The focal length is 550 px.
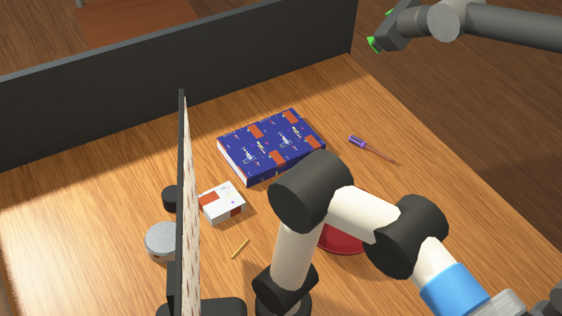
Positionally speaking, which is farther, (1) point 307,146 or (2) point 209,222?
(1) point 307,146

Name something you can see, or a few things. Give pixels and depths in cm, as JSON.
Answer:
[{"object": "book", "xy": [268, 147], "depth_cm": 129.2}, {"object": "box", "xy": [221, 203], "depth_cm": 118.2}, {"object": "can", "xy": [161, 241], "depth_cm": 110.3}, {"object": "screwdriver", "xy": [364, 145], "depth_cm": 133.1}]

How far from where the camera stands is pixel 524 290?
1.10 metres

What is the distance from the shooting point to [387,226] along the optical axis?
717 mm

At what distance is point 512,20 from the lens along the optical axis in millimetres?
755

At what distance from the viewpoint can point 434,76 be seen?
106.86 inches

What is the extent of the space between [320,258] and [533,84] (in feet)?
6.64

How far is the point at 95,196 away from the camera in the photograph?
1.22m

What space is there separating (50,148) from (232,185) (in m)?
0.44

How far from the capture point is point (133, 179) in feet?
4.11

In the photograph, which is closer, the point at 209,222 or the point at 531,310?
the point at 531,310

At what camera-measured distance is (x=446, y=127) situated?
8.115 ft

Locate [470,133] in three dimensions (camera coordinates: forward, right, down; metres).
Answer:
(2.454, 0.840, -0.110)

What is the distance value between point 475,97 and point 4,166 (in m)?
2.09

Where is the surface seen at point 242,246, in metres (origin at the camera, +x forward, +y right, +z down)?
(1.138, -0.080, 0.182)

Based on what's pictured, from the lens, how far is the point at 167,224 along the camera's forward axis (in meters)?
1.13

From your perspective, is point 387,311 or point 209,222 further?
point 209,222

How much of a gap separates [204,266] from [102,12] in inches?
56.80
